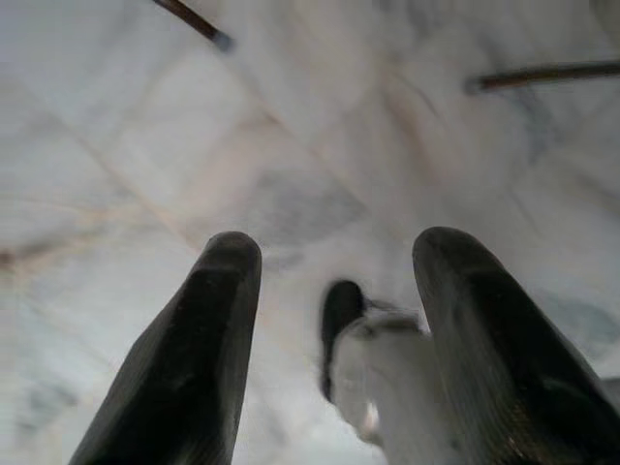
- am i right that pixel (582,324) is further from camera than pixel (377,426)
Reply YES or NO.
- YES
- What's the distance from my viewpoint to pixel (513,294)? (in cm) Reply in plain English.
- Somewhere near 7.1 centimeters.
- As seen in the photo, which lies farther from the camera: pixel (55,449) or pixel (569,37)? Reply in plain English.
- Pixel (569,37), by depth.
